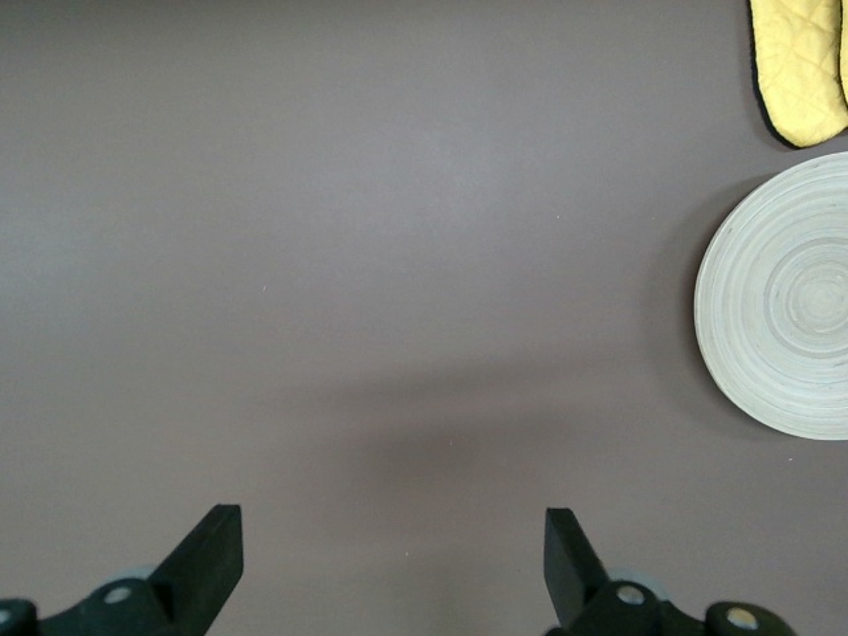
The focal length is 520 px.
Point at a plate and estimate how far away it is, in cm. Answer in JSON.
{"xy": [773, 277], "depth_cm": 54.3}
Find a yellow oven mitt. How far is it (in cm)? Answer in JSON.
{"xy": [796, 32], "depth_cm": 51.7}
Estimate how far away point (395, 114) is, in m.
0.55
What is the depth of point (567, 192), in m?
0.55
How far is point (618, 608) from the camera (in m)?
0.10
